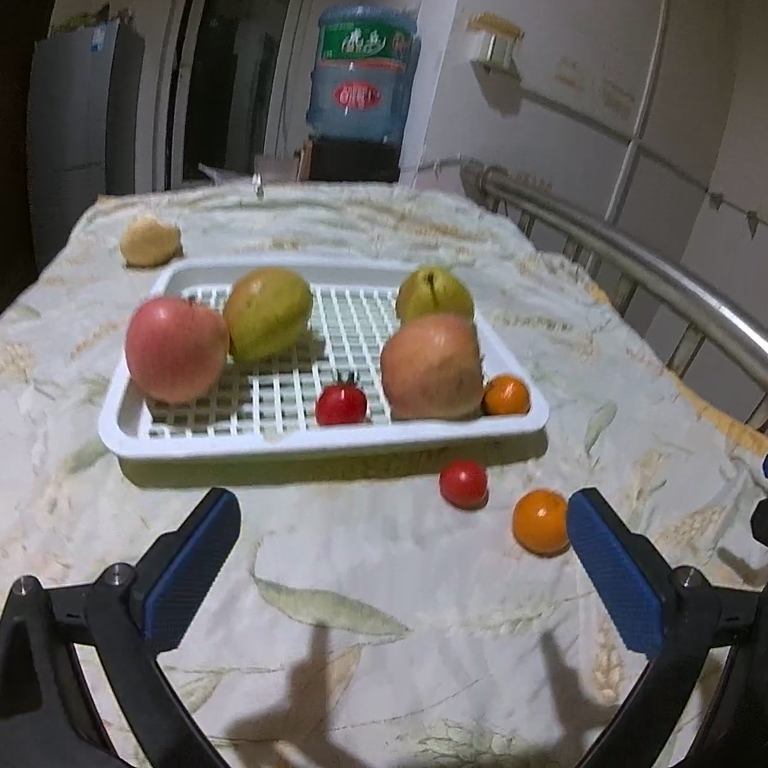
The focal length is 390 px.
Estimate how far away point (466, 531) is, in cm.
22.5
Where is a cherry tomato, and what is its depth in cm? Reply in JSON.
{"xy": [341, 405], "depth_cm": 24.1}
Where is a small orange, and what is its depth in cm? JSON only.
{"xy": [507, 395], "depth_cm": 28.0}
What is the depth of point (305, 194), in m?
0.60
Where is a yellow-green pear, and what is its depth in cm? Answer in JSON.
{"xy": [434, 296], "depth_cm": 31.6}
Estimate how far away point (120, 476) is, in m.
0.19
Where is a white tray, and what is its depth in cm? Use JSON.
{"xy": [319, 443], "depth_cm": 21.6}
